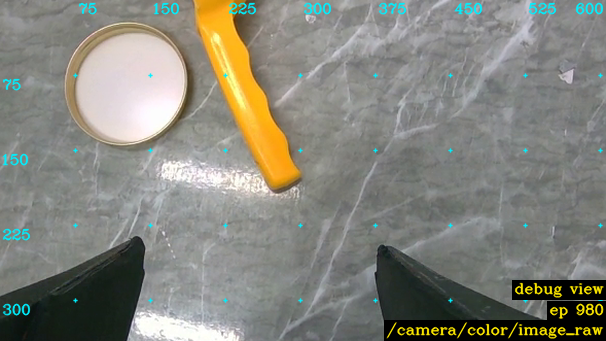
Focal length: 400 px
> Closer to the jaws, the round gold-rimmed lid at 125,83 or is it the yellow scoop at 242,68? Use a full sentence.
Between the yellow scoop at 242,68 and the round gold-rimmed lid at 125,83, the end-of-arm tool is nearest to the yellow scoop.
